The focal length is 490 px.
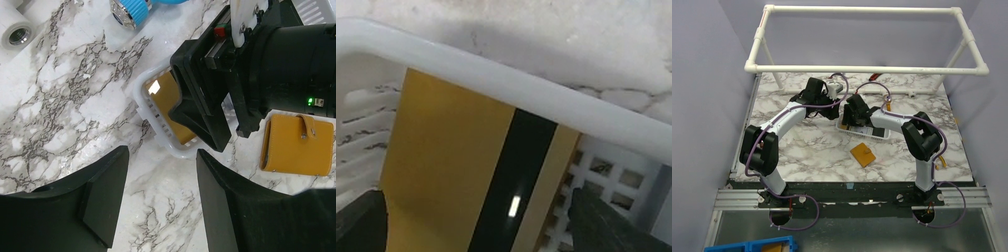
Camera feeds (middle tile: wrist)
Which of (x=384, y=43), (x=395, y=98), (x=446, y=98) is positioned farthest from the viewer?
(x=395, y=98)

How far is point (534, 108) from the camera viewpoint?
0.113 metres

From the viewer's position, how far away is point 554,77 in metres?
0.150

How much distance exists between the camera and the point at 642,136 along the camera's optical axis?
107 mm

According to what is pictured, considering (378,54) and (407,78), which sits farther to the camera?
(407,78)

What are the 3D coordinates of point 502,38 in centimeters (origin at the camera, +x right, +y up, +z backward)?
(-0.1, 2.7, -15.2)

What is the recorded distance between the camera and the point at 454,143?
14.8 cm

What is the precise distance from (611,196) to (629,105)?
29 mm

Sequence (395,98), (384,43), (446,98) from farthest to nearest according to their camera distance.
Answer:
(395,98), (446,98), (384,43)

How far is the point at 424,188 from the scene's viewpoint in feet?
0.506

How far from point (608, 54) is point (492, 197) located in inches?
2.14

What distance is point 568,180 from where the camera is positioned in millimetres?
156

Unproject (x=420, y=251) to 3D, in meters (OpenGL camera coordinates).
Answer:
(-0.027, -0.041, -0.160)

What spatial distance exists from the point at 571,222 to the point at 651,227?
25 millimetres

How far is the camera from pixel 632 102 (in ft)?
0.474

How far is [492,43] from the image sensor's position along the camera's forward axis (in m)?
0.153

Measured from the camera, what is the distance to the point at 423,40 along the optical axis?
119mm

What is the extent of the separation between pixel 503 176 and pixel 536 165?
0.011 m

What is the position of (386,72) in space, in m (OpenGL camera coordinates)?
(-0.037, 0.017, -0.156)

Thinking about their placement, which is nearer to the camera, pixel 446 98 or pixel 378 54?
pixel 378 54

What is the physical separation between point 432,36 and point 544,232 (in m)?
0.072

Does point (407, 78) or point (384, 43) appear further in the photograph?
point (407, 78)
